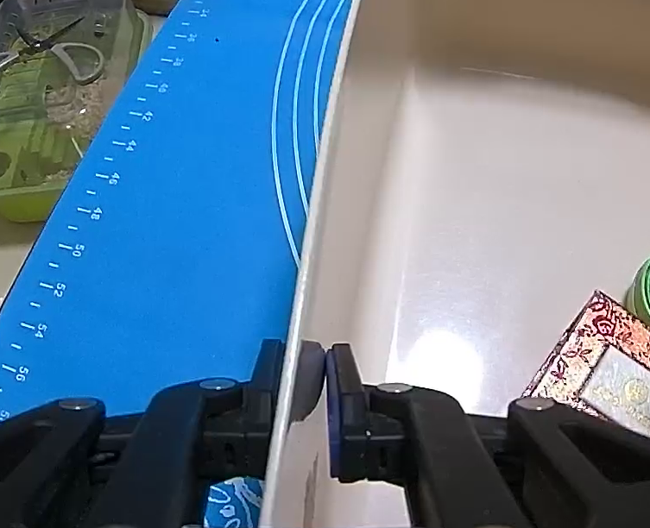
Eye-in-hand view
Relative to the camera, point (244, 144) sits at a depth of 28.4 cm.
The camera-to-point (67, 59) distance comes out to 71.7 cm.
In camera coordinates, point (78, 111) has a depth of 71.3 cm.
